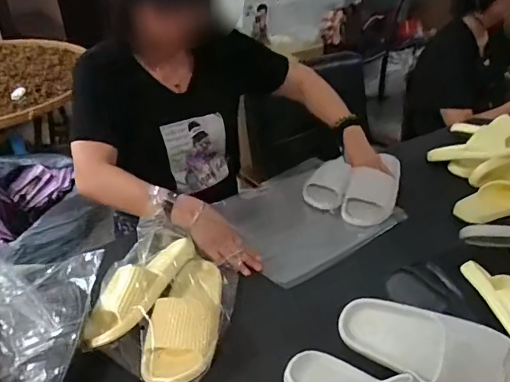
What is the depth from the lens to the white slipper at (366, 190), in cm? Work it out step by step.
Edges: (380, 154), (380, 223)
Physical size across the line of sight: about 16.9 cm
Size in the image = 223 - 154 = 69 px
Focal length: about 450 px
Distance = focal length * physical size / size in the image = 450 * 16.9 / 69 = 110.2 cm
